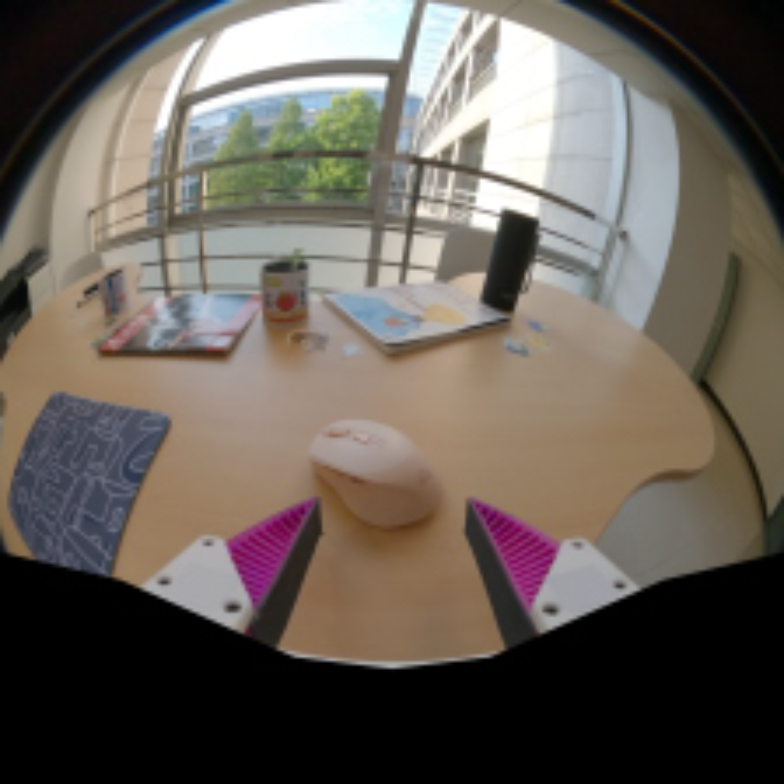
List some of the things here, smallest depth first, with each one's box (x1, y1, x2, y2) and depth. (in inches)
beige computer mouse: [308, 420, 441, 528]; 8.1 in
decorated mug: [259, 262, 308, 322]; 15.1 in
red magazine: [98, 294, 259, 354]; 15.9 in
light blue book: [326, 280, 511, 354]; 18.7 in
black rectangular speaker: [480, 210, 539, 312]; 20.8 in

